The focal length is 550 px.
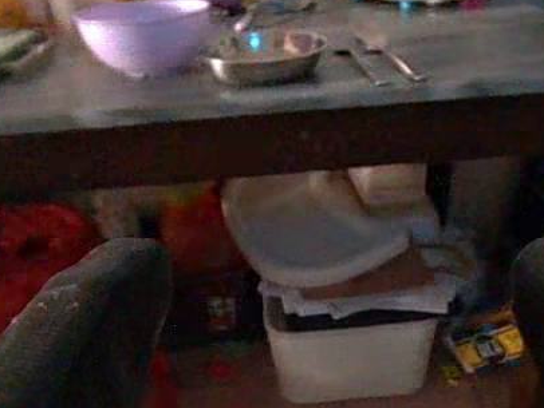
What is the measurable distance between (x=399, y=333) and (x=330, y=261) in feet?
0.565

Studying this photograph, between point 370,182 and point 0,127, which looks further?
point 370,182

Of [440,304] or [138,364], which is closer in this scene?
[138,364]

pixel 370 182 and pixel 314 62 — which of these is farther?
pixel 370 182

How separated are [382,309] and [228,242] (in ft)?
1.071

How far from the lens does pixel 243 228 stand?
1019mm

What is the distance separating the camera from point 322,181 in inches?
45.90

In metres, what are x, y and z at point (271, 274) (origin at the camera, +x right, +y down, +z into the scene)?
(-0.001, 0.124, 0.936)

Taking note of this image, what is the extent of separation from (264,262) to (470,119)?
519 millimetres

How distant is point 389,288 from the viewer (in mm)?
905

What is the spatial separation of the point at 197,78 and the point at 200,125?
0.229 ft

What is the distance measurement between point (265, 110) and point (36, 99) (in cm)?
22.1

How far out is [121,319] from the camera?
0.078 metres

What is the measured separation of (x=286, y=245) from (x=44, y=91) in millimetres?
530

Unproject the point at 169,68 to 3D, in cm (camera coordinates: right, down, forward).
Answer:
(-10.2, -13.5, 56.0)

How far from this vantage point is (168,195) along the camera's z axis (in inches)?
39.67

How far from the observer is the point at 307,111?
0.496 meters

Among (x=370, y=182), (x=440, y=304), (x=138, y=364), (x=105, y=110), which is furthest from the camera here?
(x=370, y=182)

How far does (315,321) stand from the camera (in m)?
0.909

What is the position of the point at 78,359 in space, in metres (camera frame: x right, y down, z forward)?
(-0.023, 0.019, 0.066)

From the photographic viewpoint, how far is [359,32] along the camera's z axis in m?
0.631

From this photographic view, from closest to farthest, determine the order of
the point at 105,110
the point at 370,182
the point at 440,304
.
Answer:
the point at 105,110 → the point at 440,304 → the point at 370,182

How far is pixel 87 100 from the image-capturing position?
514mm
